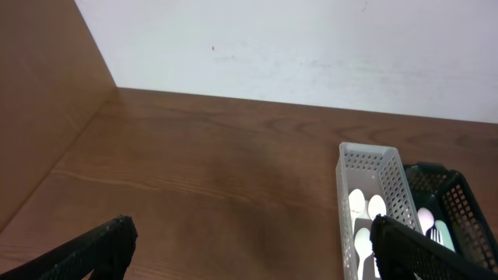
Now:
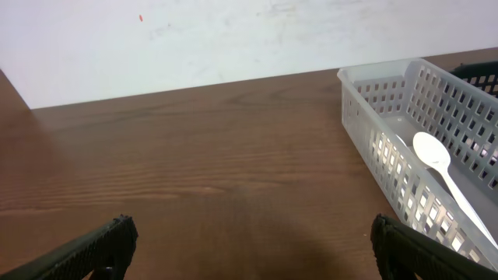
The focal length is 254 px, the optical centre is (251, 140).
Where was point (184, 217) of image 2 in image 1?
[229, 214]
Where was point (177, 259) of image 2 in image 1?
[225, 238]
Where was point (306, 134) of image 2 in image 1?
[311, 171]
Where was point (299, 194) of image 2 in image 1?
[294, 216]
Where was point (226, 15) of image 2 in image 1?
[277, 59]
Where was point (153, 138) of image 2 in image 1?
[210, 146]
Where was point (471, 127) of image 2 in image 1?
[400, 207]
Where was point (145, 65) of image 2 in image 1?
[207, 78]
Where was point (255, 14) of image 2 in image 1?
[299, 63]
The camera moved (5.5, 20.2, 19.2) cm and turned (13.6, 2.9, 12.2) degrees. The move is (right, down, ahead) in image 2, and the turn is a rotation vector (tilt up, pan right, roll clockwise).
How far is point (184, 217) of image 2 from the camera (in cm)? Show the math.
Same point in image 1: (229, 214)
Lens distortion: small
With the camera's turn undone = (229, 214) rotated by (-13.6, -2.9, -12.2) degrees = (238, 291)
Parallax in y = 291 - 217 = 74 px
Pixels from centre = 291 - 140 = 151 px
Depth = (focal length · move down - pixels from centre · move ahead) / parallax = (254 · 20.2 - 151 · 19.2) / 74 = (5130.8 - 2899.2) / 74 = 2231.6 / 74 = 30.2 cm
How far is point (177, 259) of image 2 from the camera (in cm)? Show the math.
Same point in image 1: (225, 238)
Lens distortion: small
With the camera's turn undone = (225, 238) rotated by (-13.6, -2.9, -12.2) degrees = (239, 322)
Parallax in y = 322 - 259 = 63 px
Pixels from centre = 322 - 140 = 182 px
Depth = (focal length · move down - pixels from centre · move ahead) / parallax = (254 · 20.2 - 182 · 19.2) / 63 = (5130.8 - 3494.4) / 63 = 1636.4 / 63 = 26.0 cm
